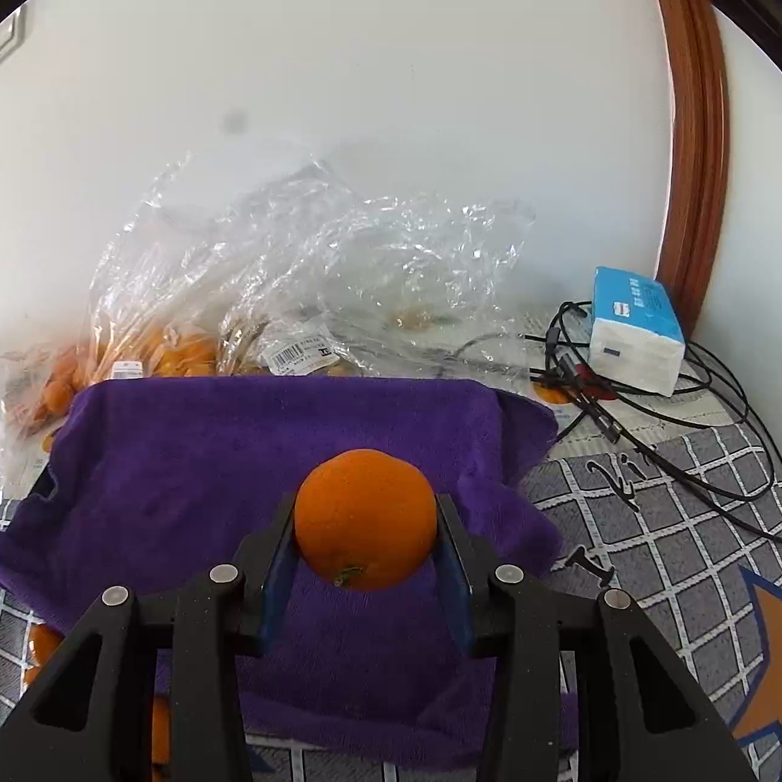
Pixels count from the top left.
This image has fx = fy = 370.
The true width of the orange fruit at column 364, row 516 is 38mm.
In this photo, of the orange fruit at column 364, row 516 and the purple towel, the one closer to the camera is the orange fruit.
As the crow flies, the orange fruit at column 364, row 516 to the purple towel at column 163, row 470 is 214mm.
